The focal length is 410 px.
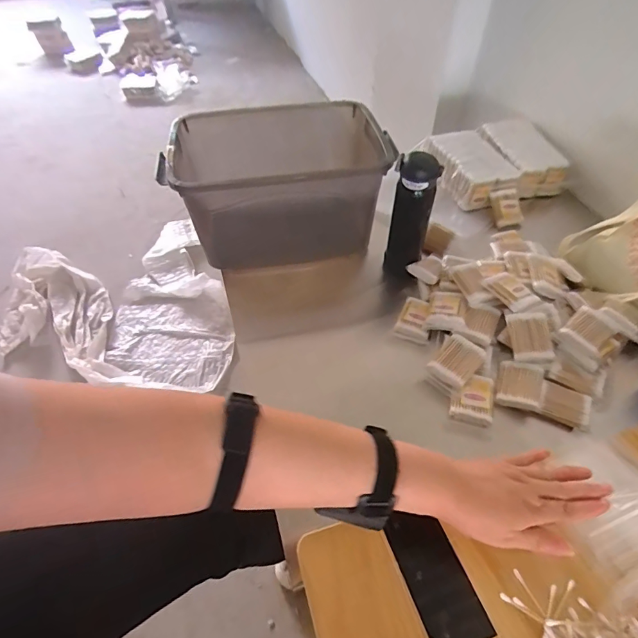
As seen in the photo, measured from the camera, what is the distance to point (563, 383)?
600 mm

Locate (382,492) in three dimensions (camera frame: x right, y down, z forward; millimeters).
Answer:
(54, 148, 351)

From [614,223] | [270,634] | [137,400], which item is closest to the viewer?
[137,400]

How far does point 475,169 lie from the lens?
2.769ft

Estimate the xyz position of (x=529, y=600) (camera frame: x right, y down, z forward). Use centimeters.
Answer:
(20.3, 27.1, 39.7)

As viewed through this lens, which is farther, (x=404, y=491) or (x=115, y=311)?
(x=115, y=311)

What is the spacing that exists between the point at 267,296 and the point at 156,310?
2.005 feet

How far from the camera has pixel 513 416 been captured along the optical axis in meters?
0.601

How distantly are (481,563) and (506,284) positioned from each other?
405 mm

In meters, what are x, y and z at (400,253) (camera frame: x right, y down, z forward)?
(0.146, -0.118, 0.736)

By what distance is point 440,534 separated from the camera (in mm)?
430

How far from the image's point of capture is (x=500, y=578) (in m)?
0.410

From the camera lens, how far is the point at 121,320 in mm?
1263

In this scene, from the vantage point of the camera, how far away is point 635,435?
504 millimetres

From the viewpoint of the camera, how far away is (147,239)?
1492 mm

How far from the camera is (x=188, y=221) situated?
155.2 cm

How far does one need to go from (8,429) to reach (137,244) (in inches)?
56.15

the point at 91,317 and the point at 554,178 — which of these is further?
the point at 91,317

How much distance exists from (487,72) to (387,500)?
1.167 meters

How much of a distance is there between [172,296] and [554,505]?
1203mm

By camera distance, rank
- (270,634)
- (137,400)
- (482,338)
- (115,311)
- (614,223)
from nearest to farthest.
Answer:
(137,400) < (482,338) < (614,223) < (270,634) < (115,311)

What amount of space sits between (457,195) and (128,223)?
3.745ft

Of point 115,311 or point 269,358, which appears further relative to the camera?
point 115,311
